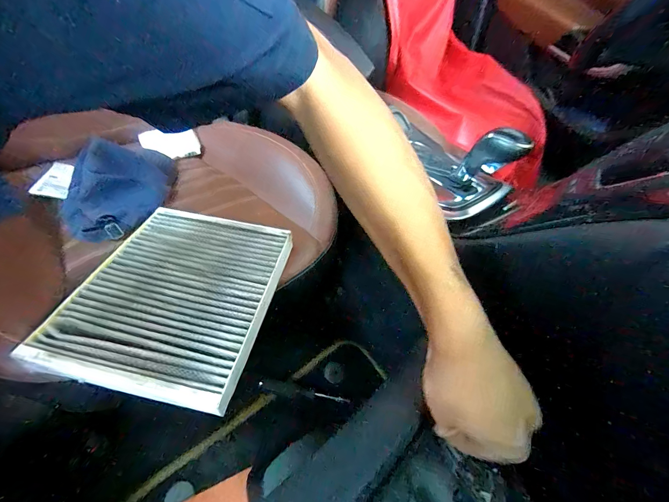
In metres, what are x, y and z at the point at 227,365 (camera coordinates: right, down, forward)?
(-0.108, 0.116, 0.310)

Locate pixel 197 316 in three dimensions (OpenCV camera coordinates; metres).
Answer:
(-0.152, 0.073, 0.341)

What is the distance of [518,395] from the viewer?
0.678 ft

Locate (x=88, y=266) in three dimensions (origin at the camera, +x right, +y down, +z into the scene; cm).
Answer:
(-33.9, 2.2, 42.3)

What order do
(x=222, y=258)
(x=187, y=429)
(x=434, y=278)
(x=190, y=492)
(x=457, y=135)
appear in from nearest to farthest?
(x=434, y=278), (x=222, y=258), (x=190, y=492), (x=187, y=429), (x=457, y=135)

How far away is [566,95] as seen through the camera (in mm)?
828

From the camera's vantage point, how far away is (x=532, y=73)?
2.907 feet

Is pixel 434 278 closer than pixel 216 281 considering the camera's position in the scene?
Yes

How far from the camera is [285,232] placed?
429mm

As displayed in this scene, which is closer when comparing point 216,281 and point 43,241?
point 216,281

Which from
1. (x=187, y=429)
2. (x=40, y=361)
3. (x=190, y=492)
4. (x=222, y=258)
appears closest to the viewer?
(x=40, y=361)

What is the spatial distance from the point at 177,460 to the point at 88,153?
0.497 meters

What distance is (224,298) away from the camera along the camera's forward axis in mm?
360

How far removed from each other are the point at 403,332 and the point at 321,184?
31.8cm

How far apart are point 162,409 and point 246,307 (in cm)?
29.7

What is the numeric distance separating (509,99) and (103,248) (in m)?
0.949

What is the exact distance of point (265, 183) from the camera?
1.914 ft

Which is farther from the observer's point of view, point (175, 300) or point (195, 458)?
point (195, 458)

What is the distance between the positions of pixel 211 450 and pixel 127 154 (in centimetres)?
50.5

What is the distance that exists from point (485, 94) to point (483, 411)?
2.887 feet

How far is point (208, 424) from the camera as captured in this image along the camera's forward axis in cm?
51.0

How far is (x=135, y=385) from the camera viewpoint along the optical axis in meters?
0.289

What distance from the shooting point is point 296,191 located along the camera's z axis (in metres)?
0.536
